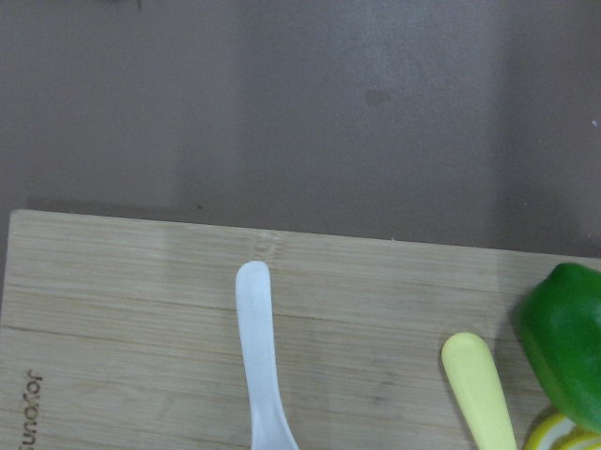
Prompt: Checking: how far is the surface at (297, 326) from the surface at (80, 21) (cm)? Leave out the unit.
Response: 21.6

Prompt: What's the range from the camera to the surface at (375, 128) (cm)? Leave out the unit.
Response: 23.3

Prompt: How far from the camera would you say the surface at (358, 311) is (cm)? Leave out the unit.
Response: 21.5

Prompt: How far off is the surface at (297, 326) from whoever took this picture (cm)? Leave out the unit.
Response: 21.8

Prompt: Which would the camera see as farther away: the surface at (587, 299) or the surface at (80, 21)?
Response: surface at (80, 21)

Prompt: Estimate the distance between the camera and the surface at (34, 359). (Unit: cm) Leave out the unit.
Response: 23.3

